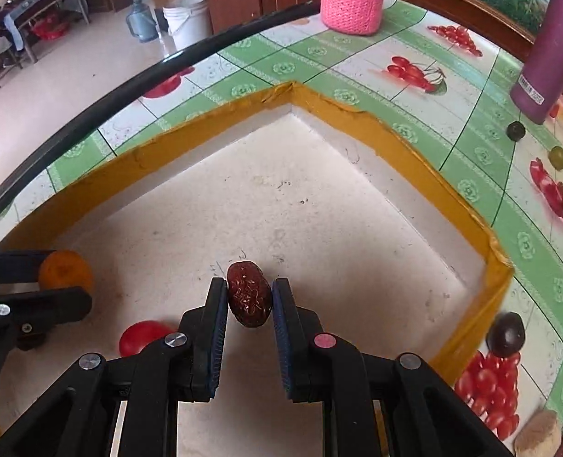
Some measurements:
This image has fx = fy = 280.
[request] Depth-wise, which is further back, point x=433, y=206 or point x=300, y=178?
[reply] Point x=300, y=178.
[request] Compute the depth of point x=312, y=14 in camera coordinates. No need to be exact. Spell it out.
[reply] Two hundred ninety-nine millimetres.
[request] Depth of point x=164, y=160 from the viewer? No need to be exact. Spell it out.
[reply] One hundred sixty-one millimetres.
[request] Less than 100 millimetres from the camera: is that where point x=379, y=154 is?
[reply] Nope.
[request] I'd like the distance from the camera to point x=219, y=66. No need to be exact. Spell it out.
[reply] Two hundred thirty-five millimetres.
[request] How far away does point x=467, y=119 sit from the point where this was shot? No need to be exact. Spell it out.
[reply] Two hundred fifteen millimetres.
[request] Distance from point x=164, y=160 to point x=379, y=154? No need to be exact. Spell it out.
[reply] One hundred thirty-one millimetres.
